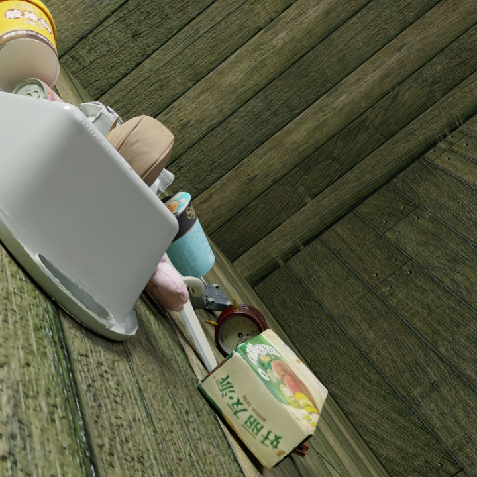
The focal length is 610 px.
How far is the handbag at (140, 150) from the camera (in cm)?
88.6
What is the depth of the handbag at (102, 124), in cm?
114.9
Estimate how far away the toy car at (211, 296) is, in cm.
112.8
